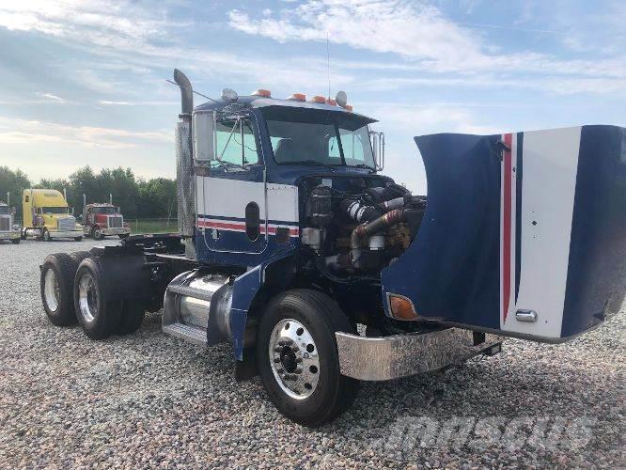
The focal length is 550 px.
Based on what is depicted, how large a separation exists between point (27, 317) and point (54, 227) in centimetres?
2713

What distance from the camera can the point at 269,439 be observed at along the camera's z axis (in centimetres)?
441

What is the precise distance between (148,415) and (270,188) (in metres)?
2.40

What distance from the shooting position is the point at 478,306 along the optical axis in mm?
4055

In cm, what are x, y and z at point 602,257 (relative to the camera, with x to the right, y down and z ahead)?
(196, 15, 376)

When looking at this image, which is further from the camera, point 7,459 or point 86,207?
point 86,207

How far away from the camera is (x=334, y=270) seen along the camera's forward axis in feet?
17.2

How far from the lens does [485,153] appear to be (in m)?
3.86

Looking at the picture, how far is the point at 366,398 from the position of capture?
526 centimetres

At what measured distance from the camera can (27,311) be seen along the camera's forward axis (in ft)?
32.0

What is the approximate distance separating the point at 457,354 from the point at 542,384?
1579 millimetres

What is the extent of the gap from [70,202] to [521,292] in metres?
72.8

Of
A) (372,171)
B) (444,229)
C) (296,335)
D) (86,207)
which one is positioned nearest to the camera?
(444,229)

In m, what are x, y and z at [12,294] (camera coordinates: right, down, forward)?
(-6.37, 1.27, 11.76)

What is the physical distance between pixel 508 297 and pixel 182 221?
4248mm

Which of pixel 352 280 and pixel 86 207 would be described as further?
pixel 86 207

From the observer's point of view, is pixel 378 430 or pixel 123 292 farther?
pixel 123 292

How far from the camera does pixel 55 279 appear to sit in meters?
8.47

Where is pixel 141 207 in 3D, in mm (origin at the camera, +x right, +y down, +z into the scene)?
(-20028, -3237, 64750)

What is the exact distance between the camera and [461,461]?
400 centimetres

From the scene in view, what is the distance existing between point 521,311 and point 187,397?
3.18 m

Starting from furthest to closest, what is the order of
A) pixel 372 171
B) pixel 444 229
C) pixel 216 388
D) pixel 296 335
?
pixel 372 171 > pixel 216 388 > pixel 296 335 > pixel 444 229

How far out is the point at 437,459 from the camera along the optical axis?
4.03 metres
